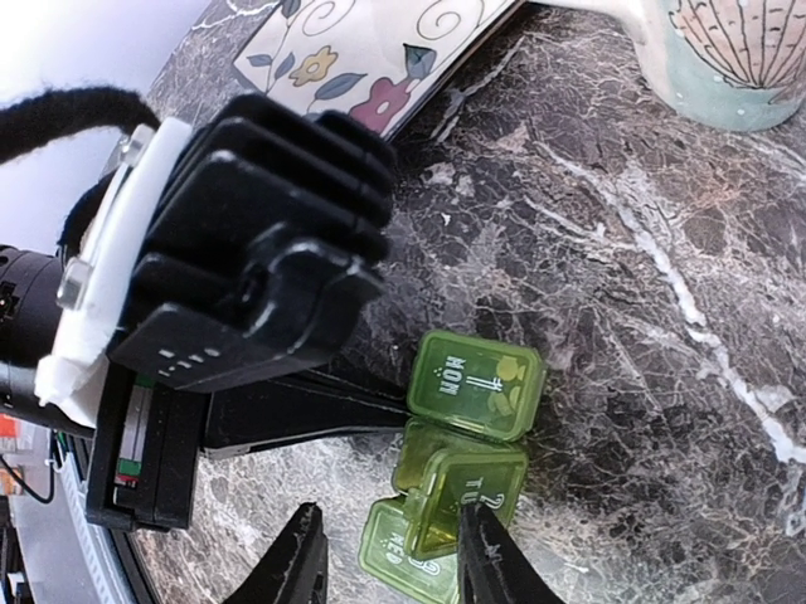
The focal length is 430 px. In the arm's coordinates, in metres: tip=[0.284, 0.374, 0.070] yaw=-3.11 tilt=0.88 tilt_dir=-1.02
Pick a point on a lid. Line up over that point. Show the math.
Lid: at (476, 384)
Going straight down, the gripper lands at: (419, 511)
Gap right in the picture ≈ 0.009 m
Gap up in the picture ≈ 0.036 m
Picture right, in the arm's axes = (cos(yaw), sin(yaw)) = (cos(-3.11), sin(-3.11)) = (-1.000, -0.032)
Picture up, in the arm's axes = (-sin(yaw), cos(yaw)) = (0.032, -1.000)
Move = gap right × picture right + gap up × picture up = 0.009 × (-1.000, -0.032) + 0.036 × (0.032, -1.000) = (-0.008, -0.036) m
Target = tip + move = (0.284, 0.374) + (-0.008, -0.036) = (0.276, 0.338) m
Distance to move = √((-0.008)² + (-0.036)²) = 0.037 m
Lined up before the move (within 0.02 m)? 0.037 ≥ 0.02, so no
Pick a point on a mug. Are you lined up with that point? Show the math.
Mug: at (723, 62)
Going straight down, the gripper lands at: (419, 511)
Gap right in the picture ≈ 0.105 m
Gap up in the picture ≈ 0.114 m
Picture right, in the arm's axes = (cos(yaw), sin(yaw)) = (cos(-3.11), sin(-3.11)) = (-1.000, -0.032)
Picture up, in the arm's axes = (-sin(yaw), cos(yaw)) = (0.032, -1.000)
Move = gap right × picture right + gap up × picture up = 0.105 × (-1.000, -0.032) + 0.114 × (0.032, -1.000) = (-0.101, -0.117) m
Target = tip + move = (0.284, 0.374) + (-0.101, -0.117) = (0.183, 0.257) m
Distance to move = √((-0.101)² + (-0.117)²) = 0.155 m
Lined up (within 0.02 m)? 0.155 ≥ 0.02, so no
